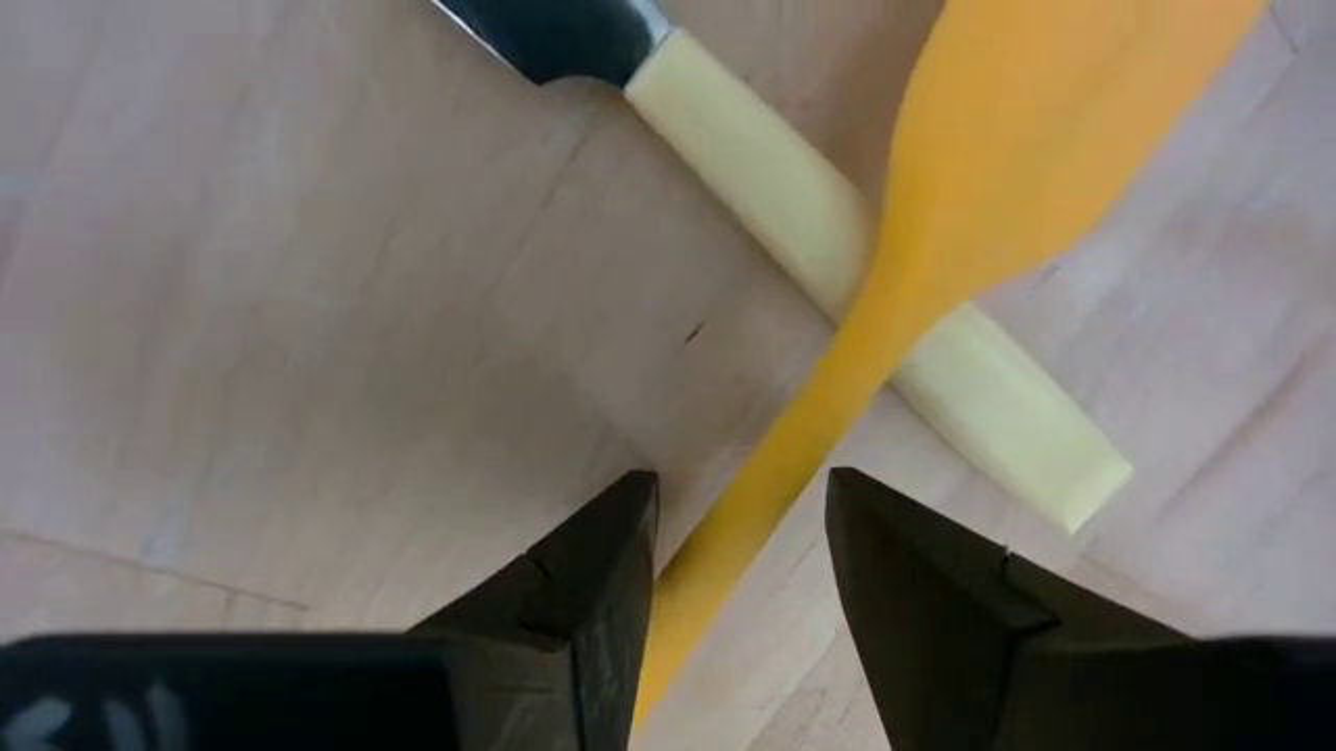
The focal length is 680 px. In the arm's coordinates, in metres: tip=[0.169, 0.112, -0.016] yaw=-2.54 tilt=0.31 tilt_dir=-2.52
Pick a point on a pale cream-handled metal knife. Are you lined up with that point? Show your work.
Pale cream-handled metal knife: at (838, 238)
Where the gripper would land: (731, 493)
Error right in the picture ≈ 0.009 m
Error up in the picture ≈ 0.042 m
Picture right, in the arm's axes = (cos(yaw), sin(yaw)) = (cos(-2.54), sin(-2.54)) = (-0.824, -0.566)
Picture up, in the arm's axes = (-sin(yaw), cos(yaw)) = (0.566, -0.824)
Move = error right × picture right + error up × picture up = 0.009 × (-0.824, -0.566) + 0.042 × (0.566, -0.824) = (0.016, -0.040) m
Goal = tip + move = (0.169, 0.112) + (0.016, -0.040) = (0.185, 0.072) m
Distance to move = √(0.016² + (-0.040)²) = 0.043 m
Lined up (within 0.02 m)? 0.043 ≥ 0.02, so no
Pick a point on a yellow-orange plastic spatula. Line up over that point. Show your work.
Yellow-orange plastic spatula: at (917, 272)
Where the gripper would land: (731, 493)
Error right in the picture ≈ 0.019 m
Error up in the picture ≈ 0.038 m
Picture right, in the arm's axes = (cos(yaw), sin(yaw)) = (cos(-2.54), sin(-2.54)) = (-0.824, -0.566)
Picture up, in the arm's axes = (-sin(yaw), cos(yaw)) = (0.566, -0.824)
Move = error right × picture right + error up × picture up = 0.019 × (-0.824, -0.566) + 0.038 × (0.566, -0.824) = (0.006, -0.042) m
Goal = tip + move = (0.169, 0.112) + (0.006, -0.042) = (0.175, 0.070) m
Distance to move = √(0.006² + (-0.042)²) = 0.042 m
Lined up before moving (within 0.02 m)? 0.042 ≥ 0.02, so no
